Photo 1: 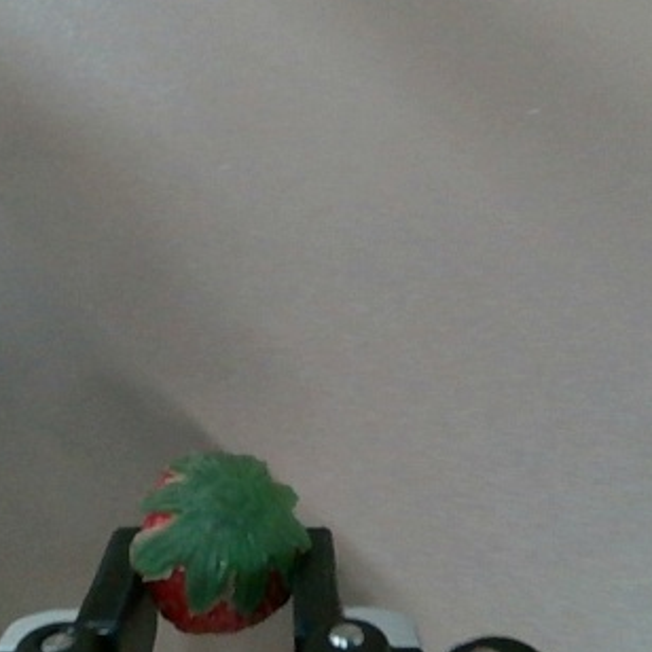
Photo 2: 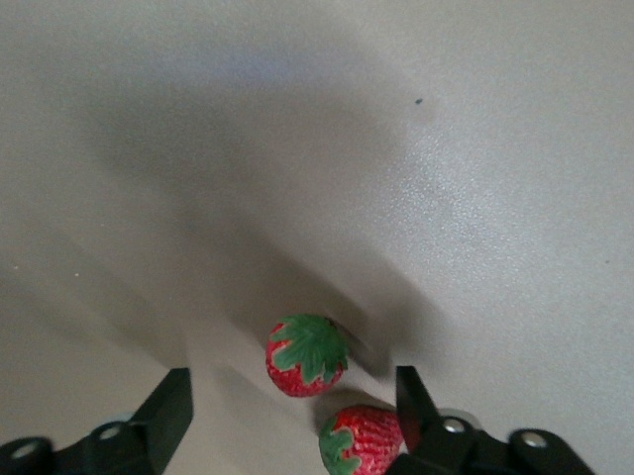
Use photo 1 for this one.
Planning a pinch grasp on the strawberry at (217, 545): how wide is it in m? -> 0.031 m
